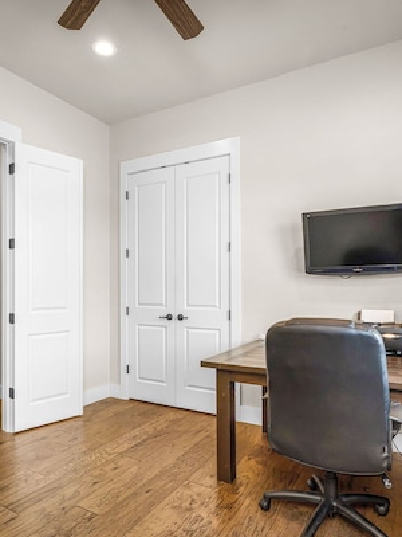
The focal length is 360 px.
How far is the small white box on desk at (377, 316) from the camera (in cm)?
258.9
